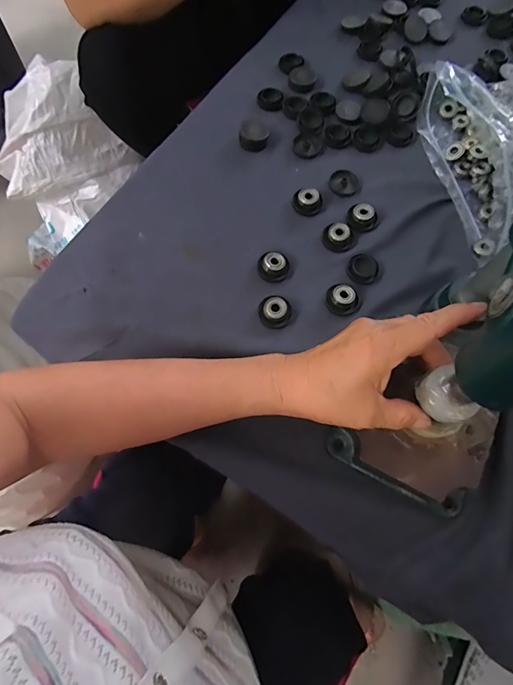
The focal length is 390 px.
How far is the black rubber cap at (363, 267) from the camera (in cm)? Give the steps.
Edge pixels: (346, 269), (379, 268)
True span ≈ 3.3 cm
Span in pixels = sqrt((379 - 346)^2 + (269 - 268)^2) = 33 px
Depth = focal length * true span / span in pixels = 390 * 3.3 / 33 = 39.0 cm
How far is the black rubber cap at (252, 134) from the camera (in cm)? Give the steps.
Edge pixels: (253, 119), (253, 152)
True span ≈ 3.7 cm
Span in pixels = 152 - 119 = 33 px
Depth = focal length * true span / span in pixels = 390 * 3.7 / 33 = 43.7 cm
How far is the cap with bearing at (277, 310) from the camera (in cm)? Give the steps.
Edge pixels: (258, 311), (292, 311)
True span ≈ 3.2 cm
Span in pixels = 292 - 258 = 34 px
Depth = focal length * true span / span in pixels = 390 * 3.2 / 34 = 36.7 cm
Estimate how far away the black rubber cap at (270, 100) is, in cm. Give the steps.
Edge pixels: (256, 98), (284, 98)
True span ≈ 3.5 cm
Span in pixels = 284 - 256 = 28 px
Depth = focal length * true span / span in pixels = 390 * 3.5 / 28 = 48.8 cm
